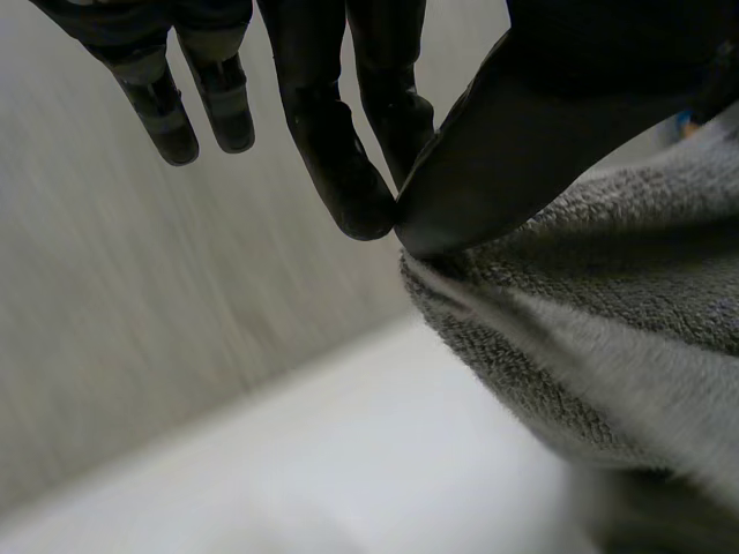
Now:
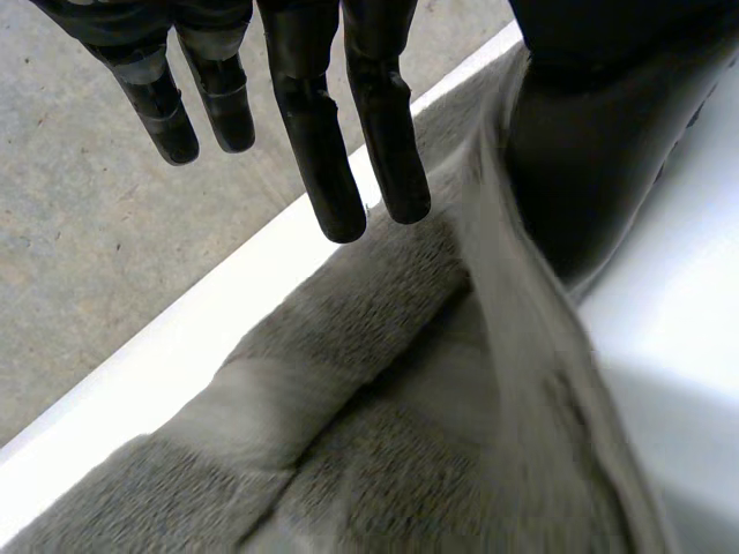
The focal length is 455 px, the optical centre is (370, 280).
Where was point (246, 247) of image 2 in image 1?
[196, 431]
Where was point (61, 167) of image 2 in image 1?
[32, 305]
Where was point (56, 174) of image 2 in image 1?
[22, 311]
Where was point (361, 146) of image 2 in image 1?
[350, 344]
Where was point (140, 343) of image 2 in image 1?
[26, 530]
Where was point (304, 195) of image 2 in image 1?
[276, 385]
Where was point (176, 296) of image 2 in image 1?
[98, 466]
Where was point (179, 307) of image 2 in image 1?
[94, 490]
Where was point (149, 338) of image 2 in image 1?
[40, 528]
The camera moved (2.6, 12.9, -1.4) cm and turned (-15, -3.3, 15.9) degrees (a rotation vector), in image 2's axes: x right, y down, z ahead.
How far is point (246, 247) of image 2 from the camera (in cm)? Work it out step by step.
Match in image 1: (196, 431)
Lens distortion: small
With the camera's turn undone = (196, 431) rotated by (15, 3.3, -15.9) degrees = (263, 341)
Shift in y = 341 - 247 = 94 px
Pixels from centre = 341 - 280 = 61 px
Depth = (focal length * move down - pixels from centre * move ahead) / shift = (455 * 12.9 - 61 * (-1.4)) / 94 = (5869.5 - (-85.4)) / 94 = 5954.9 / 94 = 63.3 cm
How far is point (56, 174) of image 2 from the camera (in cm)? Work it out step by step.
Match in image 1: (22, 311)
Lens distortion: small
With the camera's turn undone = (22, 311) rotated by (15, 3.3, -15.9) degrees = (69, 281)
Shift in y = 281 - 174 = 107 px
Pixels from centre = 281 - 280 = 1 px
Depth = (focal length * move down - pixels from centre * move ahead) / shift = (455 * 12.9 - 1 * (-1.4)) / 107 = (5869.5 - (-1.4)) / 107 = 5870.9 / 107 = 54.9 cm
